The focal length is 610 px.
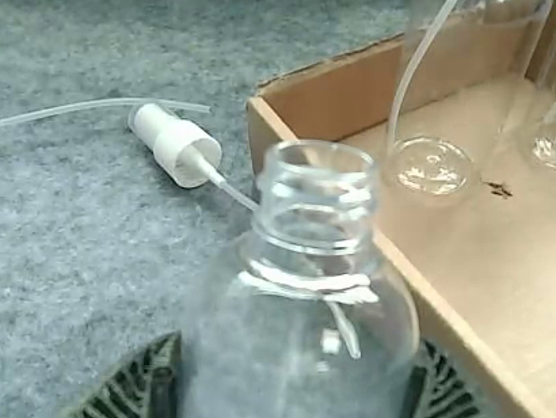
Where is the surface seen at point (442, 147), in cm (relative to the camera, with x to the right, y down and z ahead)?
(6.2, -2.3, 23.2)

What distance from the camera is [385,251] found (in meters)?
0.179

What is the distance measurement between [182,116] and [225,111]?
0.78 inches

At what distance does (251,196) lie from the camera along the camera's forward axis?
24.8 centimetres

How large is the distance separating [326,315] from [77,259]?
14.9cm

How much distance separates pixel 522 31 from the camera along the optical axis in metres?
0.195

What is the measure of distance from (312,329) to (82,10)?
0.288 meters

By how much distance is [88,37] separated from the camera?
1.044 feet

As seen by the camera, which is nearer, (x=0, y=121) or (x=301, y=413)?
(x=301, y=413)

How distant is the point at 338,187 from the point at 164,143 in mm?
156

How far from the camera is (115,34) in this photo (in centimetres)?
32.0

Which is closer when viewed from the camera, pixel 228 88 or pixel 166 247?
pixel 166 247

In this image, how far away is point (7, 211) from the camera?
241 mm

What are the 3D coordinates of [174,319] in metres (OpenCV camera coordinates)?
(-0.036, 0.038, 0.209)

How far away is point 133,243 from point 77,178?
44mm

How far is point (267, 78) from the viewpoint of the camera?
0.299 m

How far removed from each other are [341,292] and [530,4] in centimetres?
13.1

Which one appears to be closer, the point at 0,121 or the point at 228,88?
the point at 0,121

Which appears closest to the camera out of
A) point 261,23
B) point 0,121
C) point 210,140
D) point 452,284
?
point 452,284

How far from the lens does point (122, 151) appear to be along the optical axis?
10.40 inches

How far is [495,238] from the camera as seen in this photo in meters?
0.235

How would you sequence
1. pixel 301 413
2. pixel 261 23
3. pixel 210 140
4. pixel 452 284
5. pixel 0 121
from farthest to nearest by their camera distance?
pixel 261 23
pixel 0 121
pixel 210 140
pixel 452 284
pixel 301 413

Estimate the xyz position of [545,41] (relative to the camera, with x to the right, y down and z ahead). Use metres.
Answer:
(0.122, -0.076, 0.284)
